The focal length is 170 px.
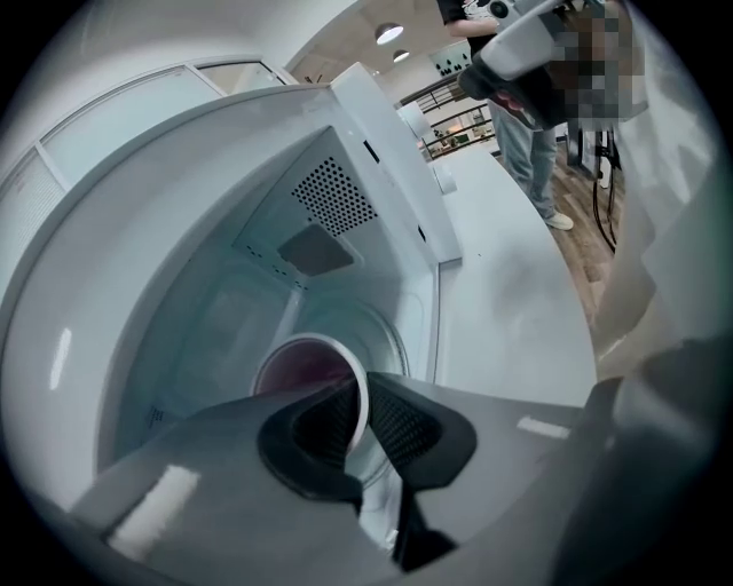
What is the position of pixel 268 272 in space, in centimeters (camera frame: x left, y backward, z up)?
(16.9, -28.6, 2.9)

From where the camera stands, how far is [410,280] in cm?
20.8

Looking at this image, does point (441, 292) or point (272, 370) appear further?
point (441, 292)

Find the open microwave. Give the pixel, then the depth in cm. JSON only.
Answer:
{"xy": [332, 207], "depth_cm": 15.2}

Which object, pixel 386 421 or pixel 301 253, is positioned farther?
pixel 301 253

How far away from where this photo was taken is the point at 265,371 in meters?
0.108

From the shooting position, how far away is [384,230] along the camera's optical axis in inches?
6.29

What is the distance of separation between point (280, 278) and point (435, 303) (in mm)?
263

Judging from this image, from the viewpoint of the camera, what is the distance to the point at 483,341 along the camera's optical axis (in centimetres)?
16.4

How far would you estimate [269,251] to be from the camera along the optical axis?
0.773 feet

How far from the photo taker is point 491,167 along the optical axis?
0.289 meters

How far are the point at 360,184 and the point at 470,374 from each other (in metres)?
0.212

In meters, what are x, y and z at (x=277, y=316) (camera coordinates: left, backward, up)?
(0.159, -0.300, -0.051)

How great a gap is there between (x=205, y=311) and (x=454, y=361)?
342 millimetres

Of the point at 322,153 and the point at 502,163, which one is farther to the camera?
the point at 502,163

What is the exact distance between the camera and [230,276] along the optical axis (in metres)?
0.237

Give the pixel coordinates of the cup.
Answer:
[304, 369]

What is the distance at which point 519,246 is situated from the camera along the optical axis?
7.28 inches

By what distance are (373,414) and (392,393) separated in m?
0.031
